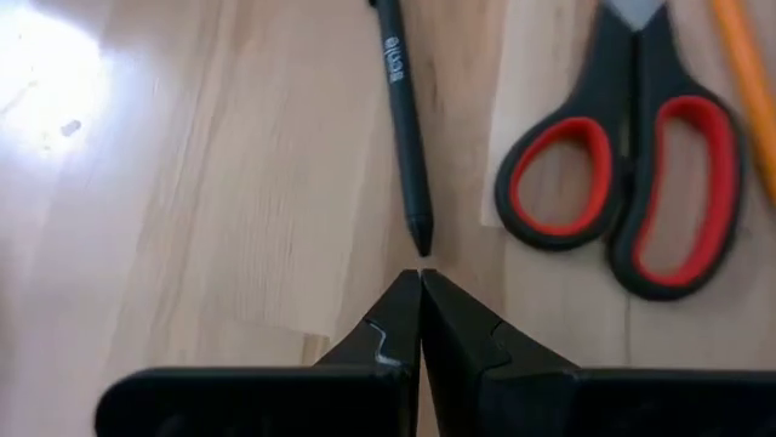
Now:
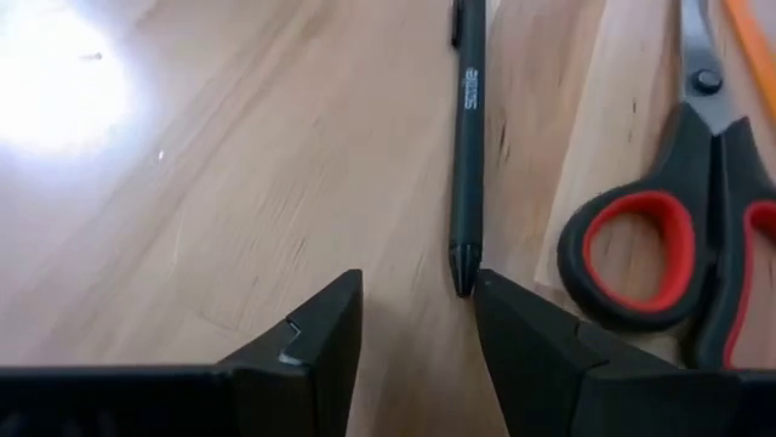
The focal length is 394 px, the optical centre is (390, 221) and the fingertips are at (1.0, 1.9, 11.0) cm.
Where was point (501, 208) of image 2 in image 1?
[444, 165]
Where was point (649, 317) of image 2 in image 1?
[573, 237]
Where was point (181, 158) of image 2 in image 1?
[180, 178]
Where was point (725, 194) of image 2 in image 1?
[643, 100]
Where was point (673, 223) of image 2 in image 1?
[594, 144]
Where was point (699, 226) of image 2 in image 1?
[620, 137]
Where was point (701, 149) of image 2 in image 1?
[620, 56]
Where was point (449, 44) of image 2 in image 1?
[367, 4]
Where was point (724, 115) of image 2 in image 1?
[645, 8]
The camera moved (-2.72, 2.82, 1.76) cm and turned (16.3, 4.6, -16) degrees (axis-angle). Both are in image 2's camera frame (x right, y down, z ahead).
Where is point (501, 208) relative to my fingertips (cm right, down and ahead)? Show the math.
In image 1: (444, 165)
Lens distortion: small
Corrected for the turn = (444, 165) rotated by (-16.3, -4.6, 16) degrees = (410, 289)
Disparity in x = 410 - 501 = -91 px
Pixels from centre = 410 - 390 = 20 px
Depth = (focal length · move right - pixels from centre · move ahead) / disparity = (394 · (-2.72) - 20 · 1.76) / (-91) = (-1071.68 - 35.2) / (-91) = -1106.88 / (-91) = 12.2 cm
Right of the camera = (x - centre x) · depth / focal length = (501 - 390) · 12.2 / 394 = 3.4 cm
Down from the camera = (y - centre y) · depth / focal length = (208 - 221) · 12.2 / 394 = -0.4 cm
Offset = (right, down, depth) - fingertips = (3.4, -0.4, 12.2) - (1.0, 1.9, 11.0) = (2.4, -2.3, 1.2) cm
Is that point where the fingertips would close? no
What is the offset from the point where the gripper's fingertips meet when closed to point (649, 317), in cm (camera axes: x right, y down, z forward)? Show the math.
In image 1: (573, 237)
Lens distortion: small
Corrected for the turn = (573, 237) rotated by (-16.3, -4.6, 16) degrees = (520, 399)
Disparity in x = 520 - 649 = -129 px
Pixels from centre = 520 - 390 = 130 px
Depth = (focal length · move right - pixels from centre · move ahead) / disparity = (394 · (-2.72) - 130 · 1.76) / (-129) = (-1071.68 - 228.8) / (-129) = -1300.48 / (-129) = 10.1 cm
Right of the camera = (x - centre x) · depth / focal length = (649 - 390) · 10.1 / 394 = 6.6 cm
Down from the camera = (y - centre y) · depth / focal length = (317 - 221) · 10.1 / 394 = 2.5 cm
Offset = (right, down, depth) - fingertips = (6.6, 2.5, 10.1) - (1.0, 1.9, 11.0) = (5.6, 0.6, -0.9) cm
Is that point where the fingertips would close? no
